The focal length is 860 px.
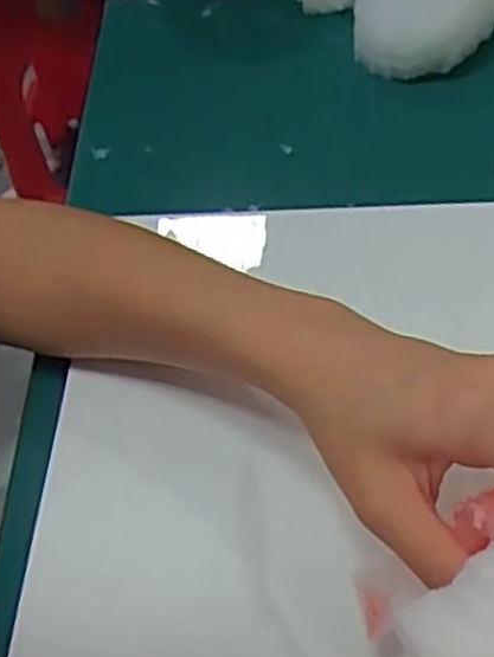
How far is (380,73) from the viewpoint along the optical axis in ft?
1.60

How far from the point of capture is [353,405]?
0.804ft

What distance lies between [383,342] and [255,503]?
0.10 metres

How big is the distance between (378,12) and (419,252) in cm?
17.4

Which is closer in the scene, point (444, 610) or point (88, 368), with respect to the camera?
point (444, 610)

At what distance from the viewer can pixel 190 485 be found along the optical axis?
337 millimetres

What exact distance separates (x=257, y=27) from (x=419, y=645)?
1.447 ft

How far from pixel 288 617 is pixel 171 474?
7.7 centimetres

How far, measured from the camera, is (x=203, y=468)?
342 millimetres

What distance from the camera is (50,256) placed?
35.5 centimetres

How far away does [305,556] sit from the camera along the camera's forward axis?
1.021 feet

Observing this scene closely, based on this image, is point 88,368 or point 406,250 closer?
point 88,368

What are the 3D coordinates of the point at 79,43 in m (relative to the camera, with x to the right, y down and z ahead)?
(-0.201, -0.346, 1.129)

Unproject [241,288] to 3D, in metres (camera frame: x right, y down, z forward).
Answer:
(-0.002, -0.014, 0.315)

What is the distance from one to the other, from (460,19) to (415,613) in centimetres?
39.6

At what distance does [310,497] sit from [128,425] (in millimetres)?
84

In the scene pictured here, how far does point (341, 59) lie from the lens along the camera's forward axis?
50.2 cm

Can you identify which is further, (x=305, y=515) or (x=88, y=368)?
(x=88, y=368)

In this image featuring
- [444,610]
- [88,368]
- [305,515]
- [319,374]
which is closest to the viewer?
[444,610]

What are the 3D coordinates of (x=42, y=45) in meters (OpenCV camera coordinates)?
(-0.252, -0.350, 1.157)

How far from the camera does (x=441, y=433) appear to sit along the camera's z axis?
217mm

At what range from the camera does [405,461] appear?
0.767ft

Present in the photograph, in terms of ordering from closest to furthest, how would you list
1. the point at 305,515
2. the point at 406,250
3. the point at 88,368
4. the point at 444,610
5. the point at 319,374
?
the point at 444,610 < the point at 319,374 < the point at 305,515 < the point at 88,368 < the point at 406,250
